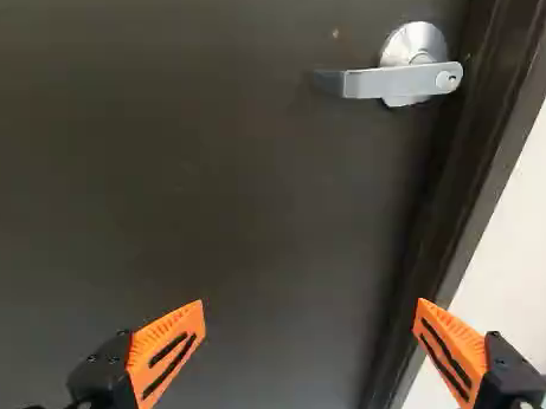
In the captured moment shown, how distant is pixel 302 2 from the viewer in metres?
0.283

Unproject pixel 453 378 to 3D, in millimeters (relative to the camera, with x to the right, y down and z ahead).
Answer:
(87, 84, 118)

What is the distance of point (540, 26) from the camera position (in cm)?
24.2

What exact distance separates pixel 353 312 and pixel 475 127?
0.361 m

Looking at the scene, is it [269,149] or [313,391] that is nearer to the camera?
[269,149]

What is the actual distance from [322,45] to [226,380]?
0.562m

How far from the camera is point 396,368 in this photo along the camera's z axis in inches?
20.72

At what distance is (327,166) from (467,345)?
0.885ft

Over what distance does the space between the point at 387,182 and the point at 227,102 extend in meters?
0.230

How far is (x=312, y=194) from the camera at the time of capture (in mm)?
374

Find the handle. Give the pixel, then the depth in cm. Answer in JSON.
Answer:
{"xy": [408, 77], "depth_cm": 26.1}

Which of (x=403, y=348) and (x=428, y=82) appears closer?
(x=428, y=82)

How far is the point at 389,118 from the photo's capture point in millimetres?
344

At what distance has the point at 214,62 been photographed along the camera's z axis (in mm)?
294

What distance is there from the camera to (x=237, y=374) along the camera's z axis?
1.702 feet

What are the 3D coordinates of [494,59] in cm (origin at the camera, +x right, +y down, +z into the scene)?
(22.8, -15.0, 28.5)

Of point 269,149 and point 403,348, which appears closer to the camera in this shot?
point 269,149

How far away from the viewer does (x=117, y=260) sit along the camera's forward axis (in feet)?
1.213
